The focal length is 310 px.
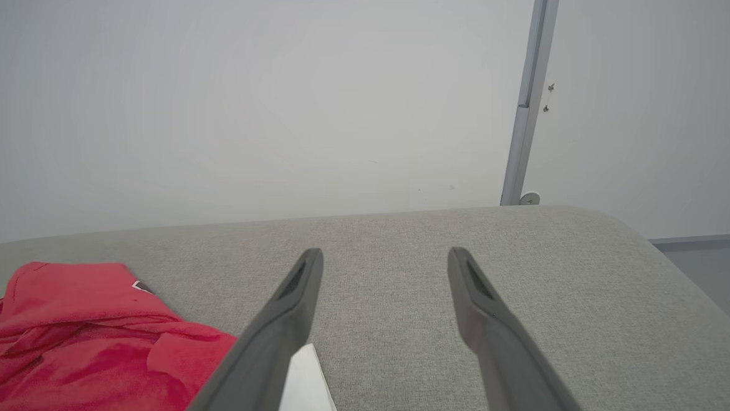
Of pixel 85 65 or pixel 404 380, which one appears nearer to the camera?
pixel 404 380

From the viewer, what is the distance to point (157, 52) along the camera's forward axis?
0.49m

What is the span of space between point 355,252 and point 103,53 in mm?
513

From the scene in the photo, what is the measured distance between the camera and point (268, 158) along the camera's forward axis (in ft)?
1.92

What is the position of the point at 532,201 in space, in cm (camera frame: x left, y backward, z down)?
(-39.2, -70.8, -0.8)

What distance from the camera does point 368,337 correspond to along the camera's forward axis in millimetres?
281

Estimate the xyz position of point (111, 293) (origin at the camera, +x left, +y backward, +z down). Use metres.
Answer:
(0.254, -0.315, 0.088)

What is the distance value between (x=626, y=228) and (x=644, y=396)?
0.884ft

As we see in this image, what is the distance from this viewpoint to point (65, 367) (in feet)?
0.86

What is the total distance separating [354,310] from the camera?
0.31 meters

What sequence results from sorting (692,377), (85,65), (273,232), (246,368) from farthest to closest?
(85,65), (273,232), (692,377), (246,368)

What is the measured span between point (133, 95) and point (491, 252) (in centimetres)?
61.1

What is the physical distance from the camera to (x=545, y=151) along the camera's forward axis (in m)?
0.65

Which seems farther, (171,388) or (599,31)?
(599,31)

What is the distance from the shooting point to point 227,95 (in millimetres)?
527

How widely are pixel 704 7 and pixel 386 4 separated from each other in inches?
23.81

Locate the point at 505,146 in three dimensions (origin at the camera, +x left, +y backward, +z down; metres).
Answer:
(-0.269, -0.579, -0.113)

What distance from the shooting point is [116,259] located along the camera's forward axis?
419 mm

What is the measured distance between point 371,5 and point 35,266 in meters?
0.56

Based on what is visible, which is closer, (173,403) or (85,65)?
(173,403)

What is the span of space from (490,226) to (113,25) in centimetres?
63.8

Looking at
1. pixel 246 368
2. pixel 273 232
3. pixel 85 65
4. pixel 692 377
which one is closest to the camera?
pixel 246 368

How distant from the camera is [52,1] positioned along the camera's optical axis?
45.0 cm
